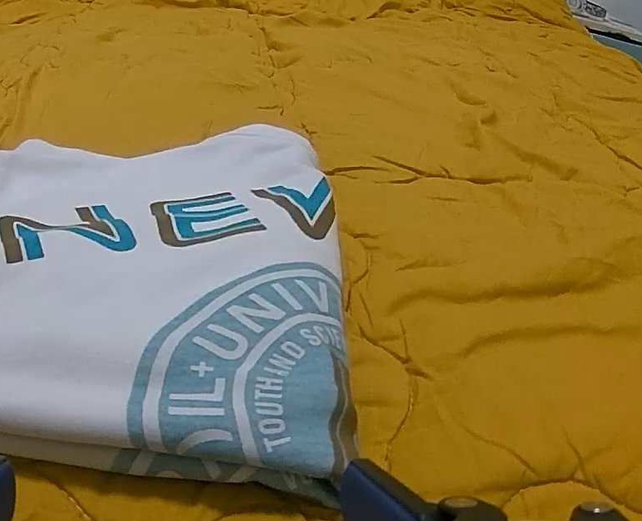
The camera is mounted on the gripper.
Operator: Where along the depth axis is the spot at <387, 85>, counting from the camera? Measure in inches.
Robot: 27.5in.
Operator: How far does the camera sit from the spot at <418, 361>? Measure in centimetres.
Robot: 28.7cm.
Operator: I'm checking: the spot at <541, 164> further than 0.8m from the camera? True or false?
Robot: False.
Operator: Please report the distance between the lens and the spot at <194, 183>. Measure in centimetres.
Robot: 37.2cm.
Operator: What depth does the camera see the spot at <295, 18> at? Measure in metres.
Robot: 0.966m.
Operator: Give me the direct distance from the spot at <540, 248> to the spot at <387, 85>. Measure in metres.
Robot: 0.363m.
